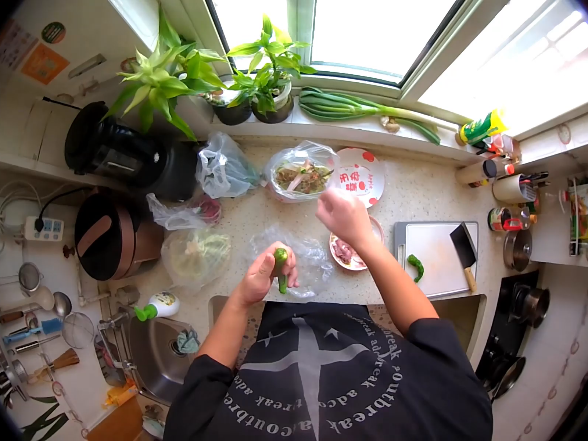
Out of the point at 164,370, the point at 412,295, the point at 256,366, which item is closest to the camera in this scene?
the point at 256,366

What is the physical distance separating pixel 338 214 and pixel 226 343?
326 millimetres

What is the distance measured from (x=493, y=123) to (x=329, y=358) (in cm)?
68.5

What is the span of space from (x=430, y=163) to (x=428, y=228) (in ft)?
0.838

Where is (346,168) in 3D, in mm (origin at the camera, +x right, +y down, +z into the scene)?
(175, -172, 732)

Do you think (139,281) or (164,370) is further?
(164,370)

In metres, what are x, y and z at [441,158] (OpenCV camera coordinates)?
(0.548, -0.227, 0.689)

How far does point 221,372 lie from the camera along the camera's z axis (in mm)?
346

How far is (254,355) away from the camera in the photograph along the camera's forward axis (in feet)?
1.197

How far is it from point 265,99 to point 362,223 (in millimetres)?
330

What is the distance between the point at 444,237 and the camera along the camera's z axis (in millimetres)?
718

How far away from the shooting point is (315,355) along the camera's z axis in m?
0.322

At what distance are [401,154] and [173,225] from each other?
77.6 cm

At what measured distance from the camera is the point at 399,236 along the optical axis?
721mm

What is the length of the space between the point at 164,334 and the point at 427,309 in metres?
1.156

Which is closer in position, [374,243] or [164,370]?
[374,243]

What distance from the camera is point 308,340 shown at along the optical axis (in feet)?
1.247

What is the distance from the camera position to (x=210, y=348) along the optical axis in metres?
0.369

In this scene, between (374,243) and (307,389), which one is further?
(374,243)

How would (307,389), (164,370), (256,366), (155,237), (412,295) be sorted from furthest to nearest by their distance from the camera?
(164,370), (155,237), (412,295), (256,366), (307,389)

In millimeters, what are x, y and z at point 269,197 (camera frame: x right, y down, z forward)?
(-80, -77, 752)

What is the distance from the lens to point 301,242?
2.355ft

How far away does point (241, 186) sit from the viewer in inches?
25.44
